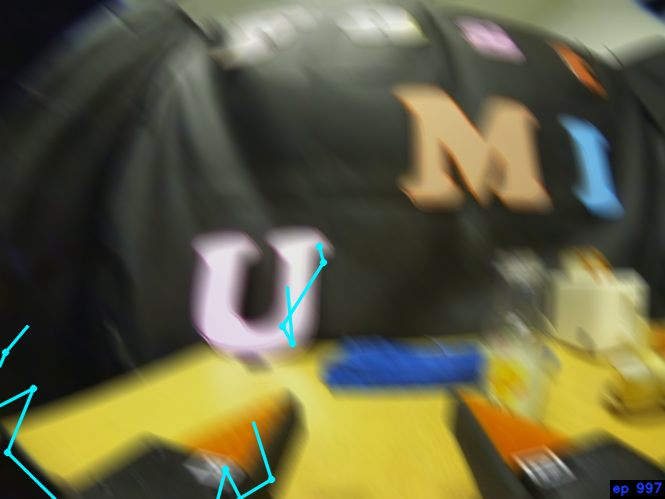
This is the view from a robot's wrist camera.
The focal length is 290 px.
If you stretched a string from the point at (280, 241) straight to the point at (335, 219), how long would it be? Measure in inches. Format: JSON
{"answer_in": 5.7}
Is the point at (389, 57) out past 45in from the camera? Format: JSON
{"answer": false}
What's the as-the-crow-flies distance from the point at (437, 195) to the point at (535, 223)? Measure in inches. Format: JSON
{"answer_in": 11.2}
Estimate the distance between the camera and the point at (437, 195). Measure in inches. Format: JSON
{"answer_in": 23.8}
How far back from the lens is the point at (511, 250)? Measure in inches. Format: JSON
{"answer_in": 24.1}
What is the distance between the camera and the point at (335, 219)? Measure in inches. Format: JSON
{"answer_in": 26.5}
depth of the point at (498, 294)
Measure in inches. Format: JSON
{"answer_in": 24.3}
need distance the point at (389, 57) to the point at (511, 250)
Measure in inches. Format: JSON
{"answer_in": 27.9}
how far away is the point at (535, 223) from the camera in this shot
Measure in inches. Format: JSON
{"answer_in": 23.6}
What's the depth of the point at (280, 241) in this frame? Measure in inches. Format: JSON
{"answer_in": 27.3}
